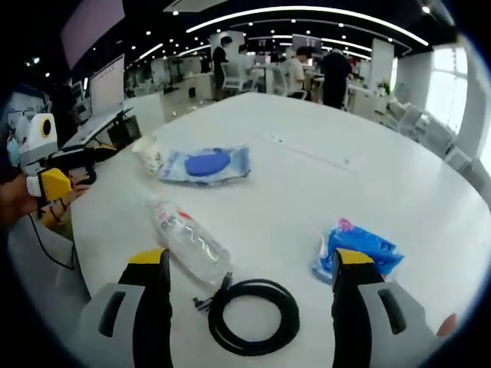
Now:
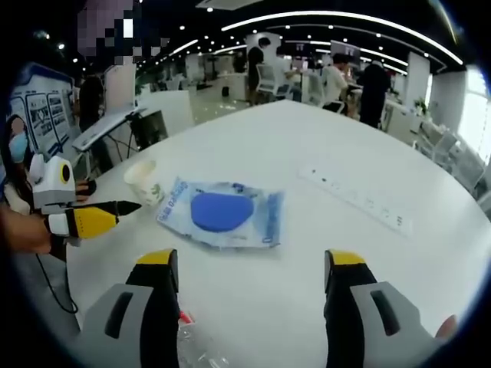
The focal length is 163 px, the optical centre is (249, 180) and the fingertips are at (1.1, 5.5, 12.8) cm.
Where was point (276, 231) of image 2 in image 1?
[248, 166]
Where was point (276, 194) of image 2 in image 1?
[245, 147]
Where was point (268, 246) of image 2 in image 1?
[243, 174]
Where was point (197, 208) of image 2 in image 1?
[190, 165]
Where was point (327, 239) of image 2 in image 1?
[292, 178]
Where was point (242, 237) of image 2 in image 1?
[224, 173]
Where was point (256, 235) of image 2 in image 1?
[234, 171]
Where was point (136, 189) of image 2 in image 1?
[143, 156]
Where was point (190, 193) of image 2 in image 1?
[183, 158]
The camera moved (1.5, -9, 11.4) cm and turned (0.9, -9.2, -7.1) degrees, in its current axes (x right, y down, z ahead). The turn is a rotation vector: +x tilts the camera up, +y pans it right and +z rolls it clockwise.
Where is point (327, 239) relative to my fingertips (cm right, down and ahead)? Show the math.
Match in image 1: (292, 178)
Lens distortion: too large to triangulate
Depth by eye ≈ 21.8 cm
Right of the camera ≈ 11.9 cm
Down from the camera ≈ 9.1 cm
Offset = (right, down, depth) - fingertips = (11.9, 9.1, 21.8) - (1.1, 5.5, 12.8) = (10.8, 3.6, 9.0) cm
Between the fingers? no
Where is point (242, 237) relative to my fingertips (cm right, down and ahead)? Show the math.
Match in image 1: (224, 173)
Lens distortion: small
With the camera's turn undone = (224, 173) rotated by (-0.9, 9.2, 7.1) degrees = (251, 174)
Parallax in y = 174 - 237 = -63 px
Pixels from centre = 174 - 180 = -6 px
Depth = (focal length * move down - pixels from centre * move ahead) / parallax = (163 * (-9) - (-6) * 11.4) / (-63) = (-1467 - (-68.4)) / (-63) = -1398.6 / (-63) = 22.2 cm
Right of the camera ≈ -1.1 cm
Down from the camera ≈ 8.1 cm
Offset = (right, down, depth) - fingertips = (-1.1, 8.1, 22.2) - (1.1, 5.5, 12.8) = (-2.2, 2.6, 9.4) cm
Between the fingers? no
